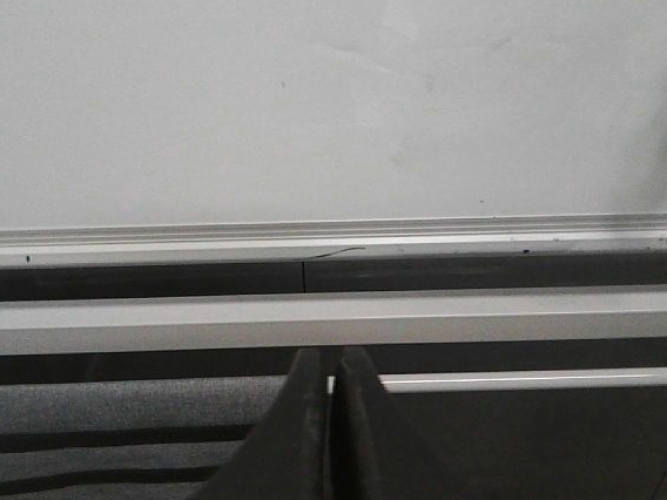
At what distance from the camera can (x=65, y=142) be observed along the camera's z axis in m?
0.230

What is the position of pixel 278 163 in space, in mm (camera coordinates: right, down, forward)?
(-23, -36, 237)

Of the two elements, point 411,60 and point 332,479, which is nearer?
point 332,479

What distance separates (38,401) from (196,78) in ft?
0.623

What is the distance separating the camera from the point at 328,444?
10.6cm

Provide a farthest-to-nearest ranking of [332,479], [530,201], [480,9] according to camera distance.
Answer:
[530,201], [480,9], [332,479]

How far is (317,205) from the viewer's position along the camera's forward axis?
0.250 m

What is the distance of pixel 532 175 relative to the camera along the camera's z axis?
0.799 ft

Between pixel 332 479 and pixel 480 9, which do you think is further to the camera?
pixel 480 9

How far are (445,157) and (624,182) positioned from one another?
78 mm

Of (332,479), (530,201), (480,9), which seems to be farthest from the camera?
(530,201)

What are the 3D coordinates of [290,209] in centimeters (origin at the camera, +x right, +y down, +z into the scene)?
(-1.9, -1.8, 25.1)

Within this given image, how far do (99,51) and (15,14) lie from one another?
29 millimetres

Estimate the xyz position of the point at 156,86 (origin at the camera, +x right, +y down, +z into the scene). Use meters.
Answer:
(-0.066, -0.062, 0.216)

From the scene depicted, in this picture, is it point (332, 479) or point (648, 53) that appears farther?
point (648, 53)

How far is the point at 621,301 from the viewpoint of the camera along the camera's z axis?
0.282m

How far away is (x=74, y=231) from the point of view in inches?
9.96

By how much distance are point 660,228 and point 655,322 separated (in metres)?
0.049

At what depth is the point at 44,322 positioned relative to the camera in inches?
10.54

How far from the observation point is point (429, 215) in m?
0.254

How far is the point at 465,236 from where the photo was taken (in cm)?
25.3

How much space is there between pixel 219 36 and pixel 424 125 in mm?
85

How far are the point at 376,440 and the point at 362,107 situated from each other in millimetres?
164
